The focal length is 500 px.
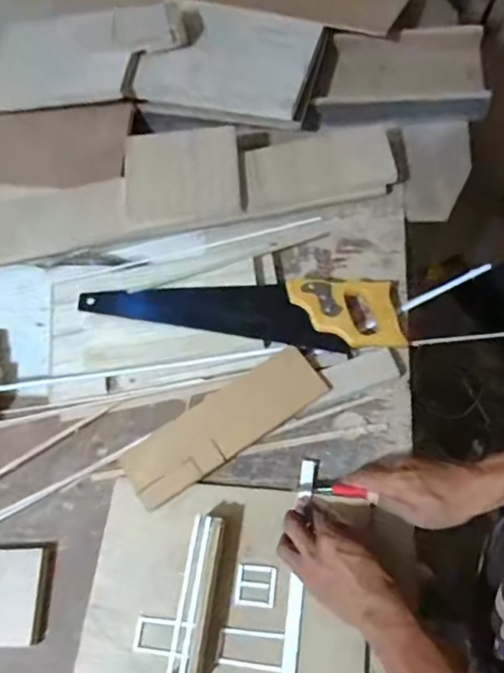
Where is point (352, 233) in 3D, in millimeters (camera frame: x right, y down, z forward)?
(147, -143, 745)

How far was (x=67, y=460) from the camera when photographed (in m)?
0.636

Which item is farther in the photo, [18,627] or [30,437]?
[30,437]

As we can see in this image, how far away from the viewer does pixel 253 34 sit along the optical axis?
84.1 centimetres

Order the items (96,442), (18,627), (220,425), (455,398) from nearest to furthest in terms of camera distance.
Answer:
(18,627), (96,442), (220,425), (455,398)

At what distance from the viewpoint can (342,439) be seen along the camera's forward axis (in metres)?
0.602

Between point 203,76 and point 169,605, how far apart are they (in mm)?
745

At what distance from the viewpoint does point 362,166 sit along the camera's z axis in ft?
2.536

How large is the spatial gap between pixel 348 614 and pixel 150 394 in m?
0.357

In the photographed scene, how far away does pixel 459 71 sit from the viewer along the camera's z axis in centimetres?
83.4

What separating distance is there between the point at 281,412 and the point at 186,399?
0.835 ft

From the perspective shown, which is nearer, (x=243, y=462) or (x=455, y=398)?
(x=243, y=462)

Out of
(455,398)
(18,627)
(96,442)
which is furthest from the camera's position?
(455,398)

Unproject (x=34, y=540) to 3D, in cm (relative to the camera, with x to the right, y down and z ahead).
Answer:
(-25.9, 24.5, 59.3)

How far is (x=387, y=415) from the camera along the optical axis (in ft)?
2.006

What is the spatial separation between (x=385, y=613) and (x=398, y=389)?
0.278 metres

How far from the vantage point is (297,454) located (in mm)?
603

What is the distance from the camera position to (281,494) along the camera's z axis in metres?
0.583

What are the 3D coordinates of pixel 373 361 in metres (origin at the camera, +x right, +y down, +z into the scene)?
(0.155, 0.034, 0.633)

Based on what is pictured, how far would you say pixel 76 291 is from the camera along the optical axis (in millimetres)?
743

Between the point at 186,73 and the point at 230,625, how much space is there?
0.777 m

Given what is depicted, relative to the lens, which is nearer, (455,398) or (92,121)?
(92,121)

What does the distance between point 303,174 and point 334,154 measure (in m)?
0.057
